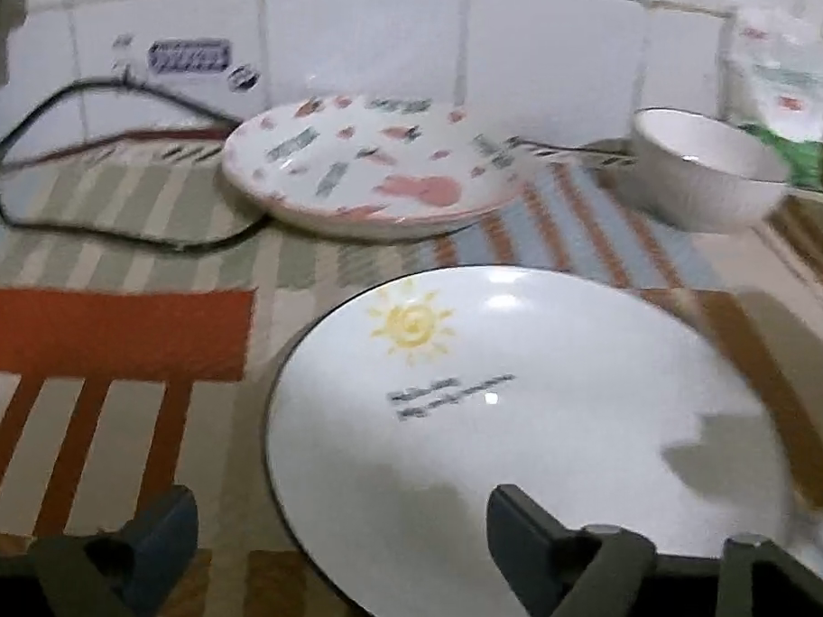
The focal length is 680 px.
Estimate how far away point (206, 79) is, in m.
0.493
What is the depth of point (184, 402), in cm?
29.4
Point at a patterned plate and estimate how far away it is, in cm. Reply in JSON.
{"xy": [345, 168], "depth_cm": 45.9}
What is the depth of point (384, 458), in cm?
26.3
